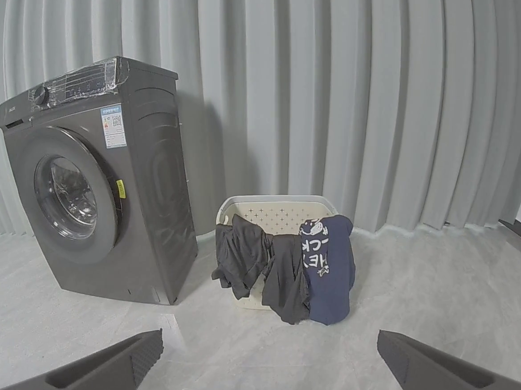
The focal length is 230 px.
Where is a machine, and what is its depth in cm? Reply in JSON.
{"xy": [92, 138], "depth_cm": 53.2}
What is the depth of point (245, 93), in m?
1.02
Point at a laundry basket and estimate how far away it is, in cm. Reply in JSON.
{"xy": [274, 214], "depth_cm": 89.4}
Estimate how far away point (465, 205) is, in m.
1.18
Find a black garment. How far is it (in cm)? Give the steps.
Position in the image: (285, 287)
Edge pixels: (265, 279), (306, 279)
Size in pixels = 306 - 265 = 41 px
True size ≈ 11.9 cm
Distance = focal length * true size / size in pixels = 230 * 11.9 / 41 = 66.8 cm
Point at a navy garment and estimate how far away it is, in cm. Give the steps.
Position in the image: (327, 251)
Edge pixels: (305, 273), (354, 267)
Size in pixels = sqrt((354 - 305)^2 + (273 - 267)^2) = 49 px
True size ≈ 14.7 cm
Distance = focal length * true size / size in pixels = 230 * 14.7 / 49 = 69.0 cm
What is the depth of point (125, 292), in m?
0.78
